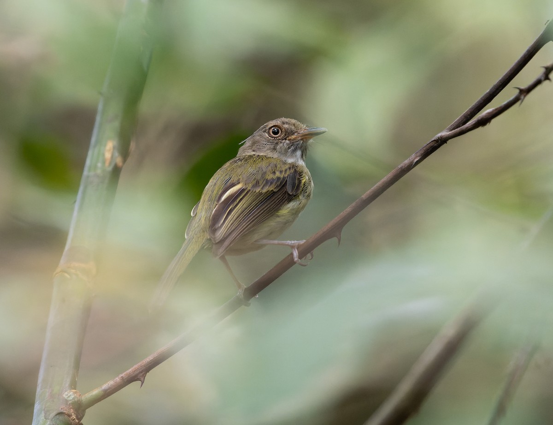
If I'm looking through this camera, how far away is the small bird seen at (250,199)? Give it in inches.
~11.8 inches
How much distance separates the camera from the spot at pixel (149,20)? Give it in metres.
~0.265 metres
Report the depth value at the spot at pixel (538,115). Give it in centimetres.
~32.3 centimetres
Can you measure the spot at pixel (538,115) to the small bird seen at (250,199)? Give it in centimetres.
~11.8 centimetres
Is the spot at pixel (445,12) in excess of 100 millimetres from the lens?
Yes
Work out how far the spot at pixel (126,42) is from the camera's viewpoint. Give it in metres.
~0.260 metres
